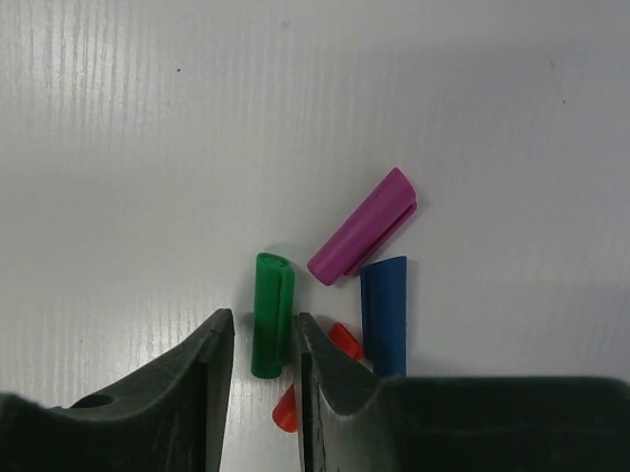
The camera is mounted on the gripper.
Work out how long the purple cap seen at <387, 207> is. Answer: 4 centimeters
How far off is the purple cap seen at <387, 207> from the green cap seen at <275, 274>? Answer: 4 centimeters
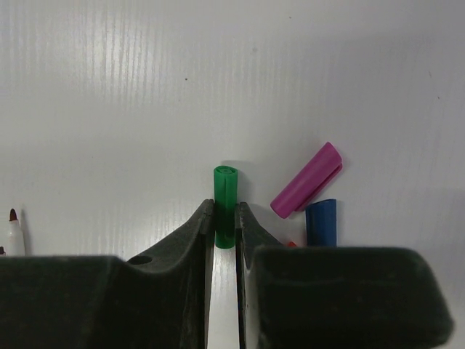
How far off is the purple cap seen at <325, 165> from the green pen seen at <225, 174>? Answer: 5 centimeters
